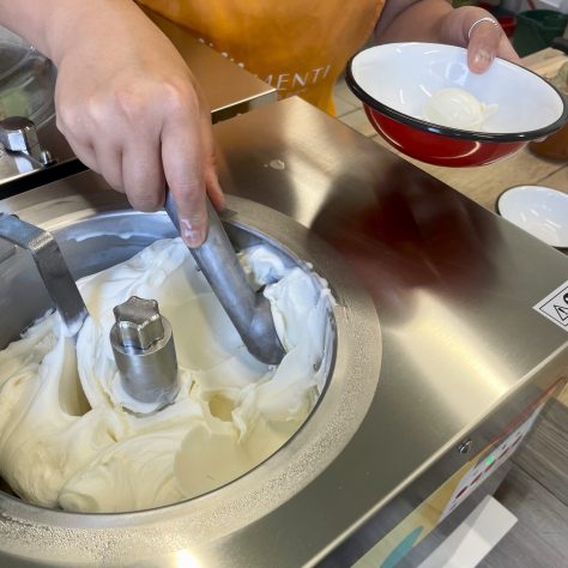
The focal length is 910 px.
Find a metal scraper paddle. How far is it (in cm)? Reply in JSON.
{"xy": [234, 289], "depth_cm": 54.8}
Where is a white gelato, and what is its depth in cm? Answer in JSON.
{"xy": [457, 109], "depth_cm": 62.9}
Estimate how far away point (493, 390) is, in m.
0.497
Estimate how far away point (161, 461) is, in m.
0.500
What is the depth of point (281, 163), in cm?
61.4
